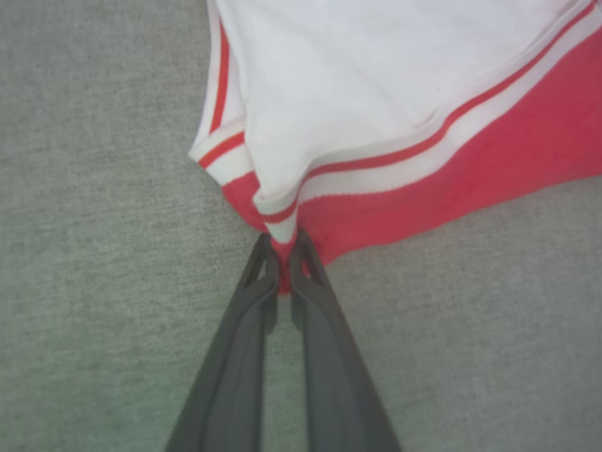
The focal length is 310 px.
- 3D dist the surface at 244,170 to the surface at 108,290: 6.1 cm
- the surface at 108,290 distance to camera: 10.3 cm
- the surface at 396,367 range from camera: 11.1 cm
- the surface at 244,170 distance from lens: 10.7 cm
